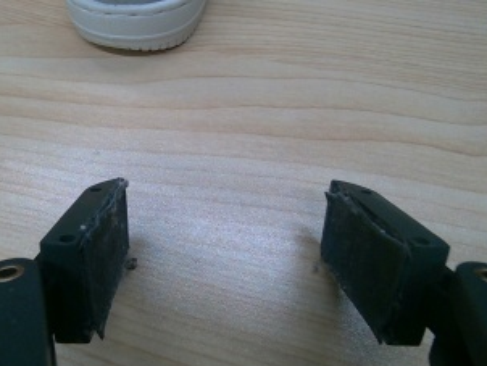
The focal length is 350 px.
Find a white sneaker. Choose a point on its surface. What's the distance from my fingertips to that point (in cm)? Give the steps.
Where the fingertips would meet: pixel (225, 213), depth ≈ 11.2 cm
White sneaker: pixel (131, 24), depth ≈ 13.5 cm
Ahead = object depth - fingertip depth = 13.5 - 11.2 = 2.3 cm
Right of the fingertips ≈ -3.4 cm
Down from the fingertips ≈ -7.2 cm
Distance = sqrt(ahead^2 + right^2 + down^2) = sqrt(2.3^2 + (-3.4)^2 + (-7.2)^2) = 8.3 cm
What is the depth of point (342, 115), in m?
0.133
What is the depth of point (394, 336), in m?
0.067
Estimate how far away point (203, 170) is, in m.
0.121
